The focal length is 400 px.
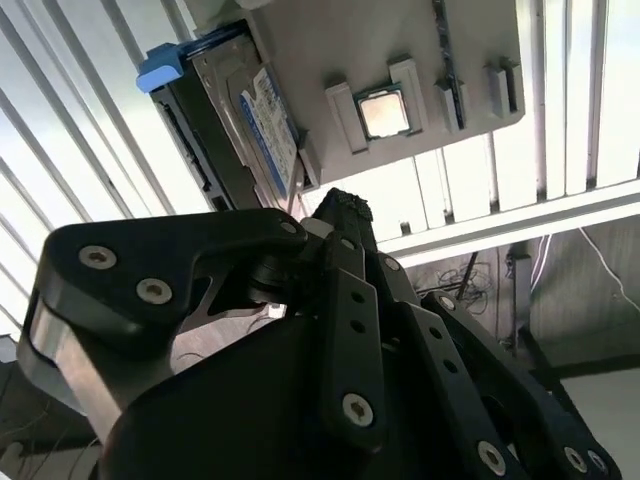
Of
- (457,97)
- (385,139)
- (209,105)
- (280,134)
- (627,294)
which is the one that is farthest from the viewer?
(627,294)

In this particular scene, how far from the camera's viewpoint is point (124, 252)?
0.08 meters

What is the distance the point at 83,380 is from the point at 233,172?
11.6cm

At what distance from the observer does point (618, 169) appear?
1.072ft

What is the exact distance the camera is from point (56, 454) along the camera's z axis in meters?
1.93

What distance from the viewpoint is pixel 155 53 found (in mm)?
146

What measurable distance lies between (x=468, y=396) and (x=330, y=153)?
0.849ft

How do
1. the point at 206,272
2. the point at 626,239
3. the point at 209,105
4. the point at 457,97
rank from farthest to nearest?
the point at 626,239, the point at 457,97, the point at 209,105, the point at 206,272

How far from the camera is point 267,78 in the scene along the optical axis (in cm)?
25.6

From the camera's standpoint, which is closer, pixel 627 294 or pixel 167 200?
pixel 167 200

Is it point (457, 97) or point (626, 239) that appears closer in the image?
point (457, 97)

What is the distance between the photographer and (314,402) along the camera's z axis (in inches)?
2.56

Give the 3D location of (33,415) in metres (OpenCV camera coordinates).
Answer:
(-1.307, 0.815, 1.800)

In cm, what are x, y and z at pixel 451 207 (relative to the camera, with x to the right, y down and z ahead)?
(11.9, -2.7, 35.3)

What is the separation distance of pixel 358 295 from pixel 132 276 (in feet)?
0.16

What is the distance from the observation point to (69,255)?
0.07 metres

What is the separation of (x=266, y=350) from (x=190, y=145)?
0.12m

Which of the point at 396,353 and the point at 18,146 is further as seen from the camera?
the point at 18,146

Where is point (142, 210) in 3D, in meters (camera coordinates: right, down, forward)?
(-0.161, -0.025, 0.362)

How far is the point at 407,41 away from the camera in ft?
0.89

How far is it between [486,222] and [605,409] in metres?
1.63

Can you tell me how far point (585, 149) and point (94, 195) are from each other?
0.42 m

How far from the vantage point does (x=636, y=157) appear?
12.62 inches
